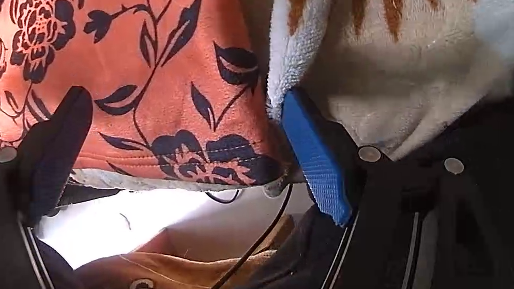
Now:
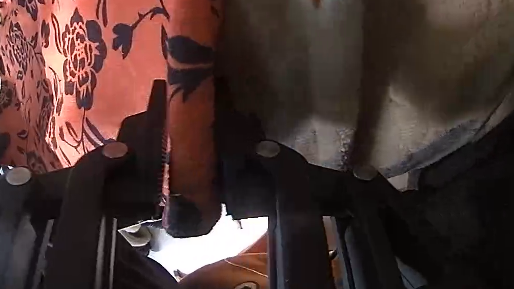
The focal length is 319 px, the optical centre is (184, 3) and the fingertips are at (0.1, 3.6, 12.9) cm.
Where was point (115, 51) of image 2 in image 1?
[85, 34]
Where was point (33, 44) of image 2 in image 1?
out of view
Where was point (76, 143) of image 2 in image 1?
[15, 114]
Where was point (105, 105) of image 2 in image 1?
[59, 82]
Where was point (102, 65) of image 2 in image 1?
[65, 44]
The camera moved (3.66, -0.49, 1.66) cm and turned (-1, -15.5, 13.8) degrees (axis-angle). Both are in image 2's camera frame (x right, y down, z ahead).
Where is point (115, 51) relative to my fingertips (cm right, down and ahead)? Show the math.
In image 1: (85, 34)
Lens distortion: small
Without the rotation = (85, 34) rotated by (1, 15.5, -13.8) degrees = (183, 39)
Shift in x = 183 - 115 = 68 px
Pixels from centre = 183 - 184 = -1 px
Depth = (focal length * move right - pixels from centre * move ahead) / shift = (319 * 3.66 - (-1) * 1.66) / 68 = (1167.54 - (-1.66)) / 68 = 1169.2 / 68 = 17.2 cm
Right of the camera: about -3.9 cm
Down from the camera: about 2.7 cm
Offset = (right, down, depth) - fingertips = (-3.9, 2.7, 17.2) - (0.1, 3.6, 12.9) = (-4.0, -0.9, 4.3) cm
Between the fingers? no
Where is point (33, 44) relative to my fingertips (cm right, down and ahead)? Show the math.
In image 1: out of view, so can't triangulate
Depth by eye: about 31.8 cm
Right of the camera: about -16.5 cm
Down from the camera: about 4.5 cm
Offset = (right, down, depth) - fingertips = (-16.5, 4.5, 31.8) - (0.1, 3.6, 12.9) = (-16.6, 0.9, 18.9) cm
Between the fingers? no
